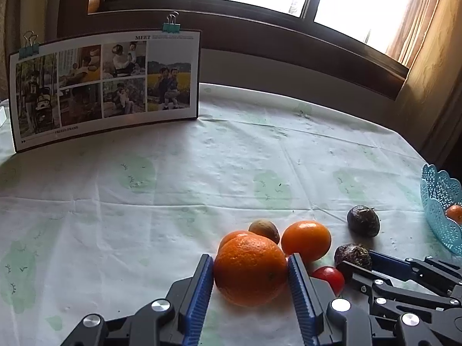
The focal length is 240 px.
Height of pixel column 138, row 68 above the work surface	3 inches.
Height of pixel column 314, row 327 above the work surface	4 inches.
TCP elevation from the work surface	2 inches.
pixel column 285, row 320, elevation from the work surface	0 inches.
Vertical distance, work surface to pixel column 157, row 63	3 inches.
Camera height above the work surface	7 inches.
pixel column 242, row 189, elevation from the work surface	0 inches.
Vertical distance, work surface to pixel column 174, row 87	2 inches.
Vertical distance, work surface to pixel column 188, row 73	3 inches.
